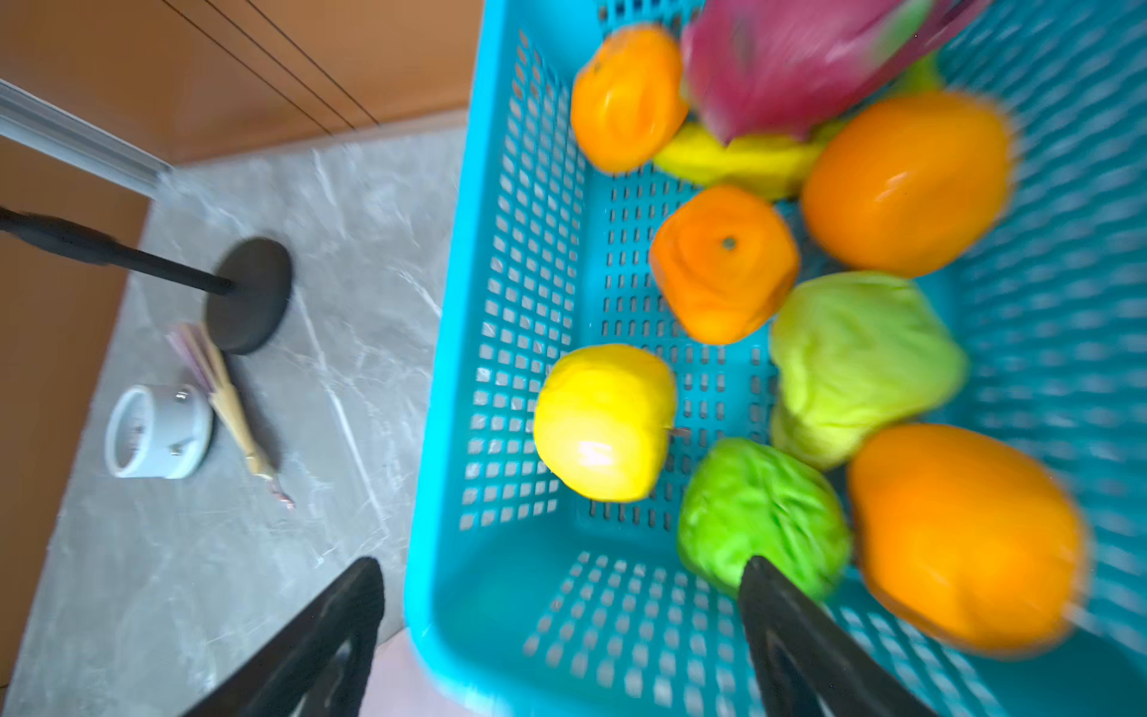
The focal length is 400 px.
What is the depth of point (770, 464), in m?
0.173
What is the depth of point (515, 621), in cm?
17.6
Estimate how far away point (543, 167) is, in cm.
23.8
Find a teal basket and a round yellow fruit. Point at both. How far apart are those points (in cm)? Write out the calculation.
Teal basket: at (563, 618), depth ≈ 17.8 cm
Round yellow fruit: at (607, 399), depth ≈ 18.5 cm
Gap across the image ≈ 9.3 cm
Depth gap = 18.5 - 17.8 = 0.7 cm
Total distance = sqrt(gap across the image^2 + depth gap^2) = sqrt(9.3^2 + 0.7^2) = 9.3 cm
